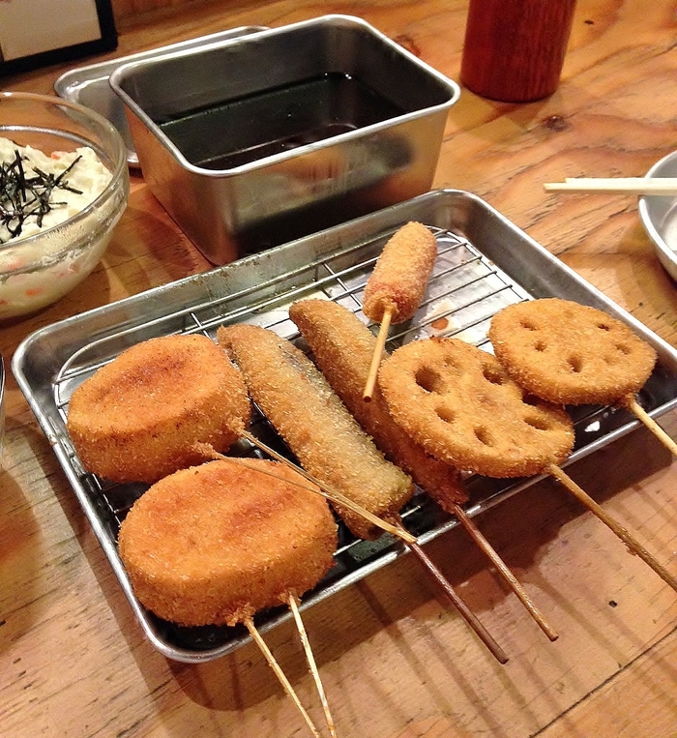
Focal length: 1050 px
depth of the wooden skewer stick at pixel 331,492: 13.6 inches
the stainless steel tray at pixel 103,94 depth: 22.6 inches
camera depth of the fried food skewer at pixel 347,380: 15.7 inches
measured depth of the spot at 667,224: 19.5 inches
